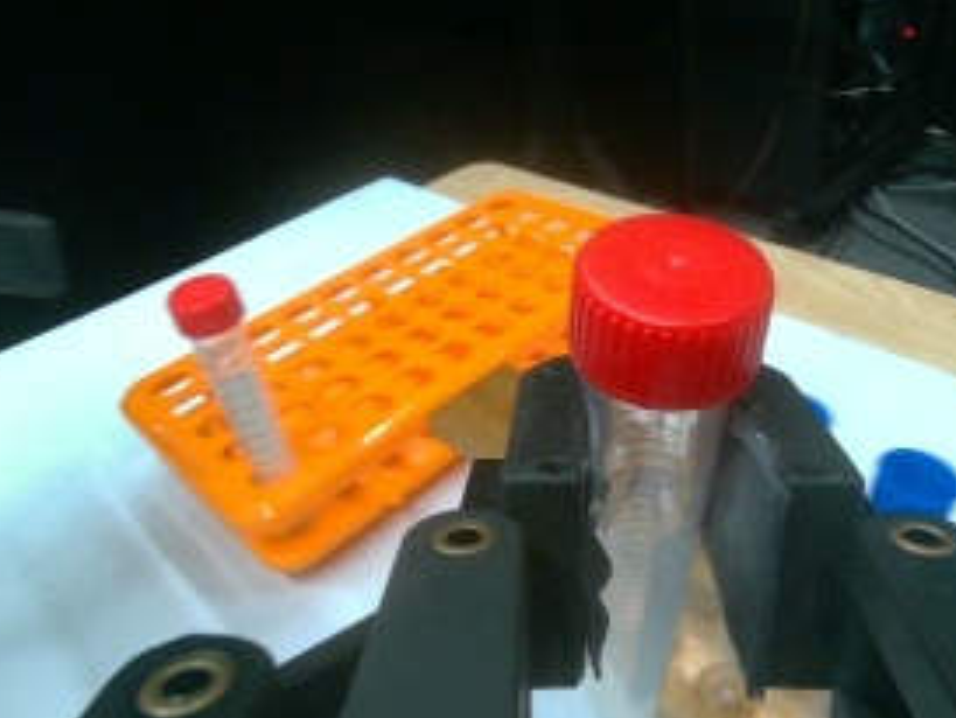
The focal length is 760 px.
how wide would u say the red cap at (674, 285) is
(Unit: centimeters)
1.7

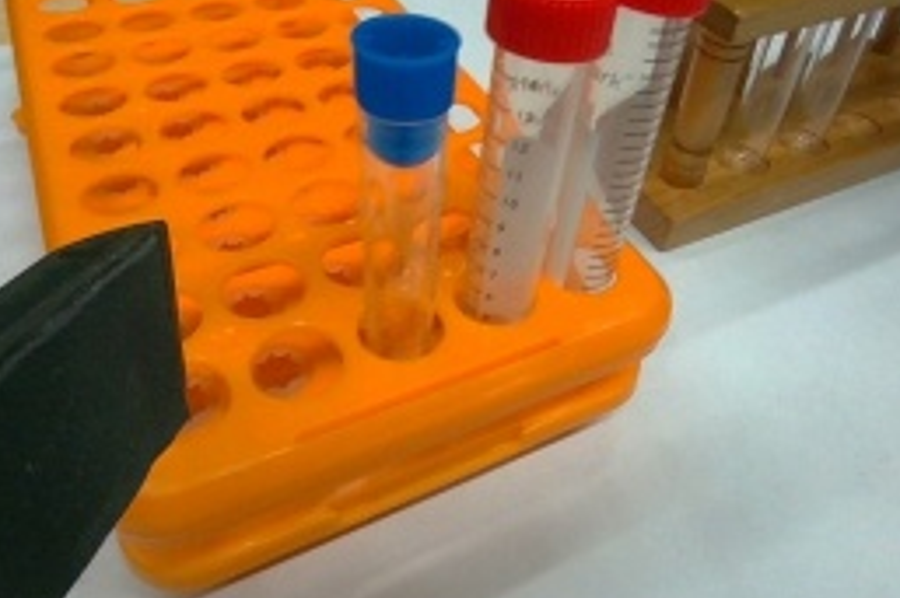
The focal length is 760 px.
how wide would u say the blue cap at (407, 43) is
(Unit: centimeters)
1.5

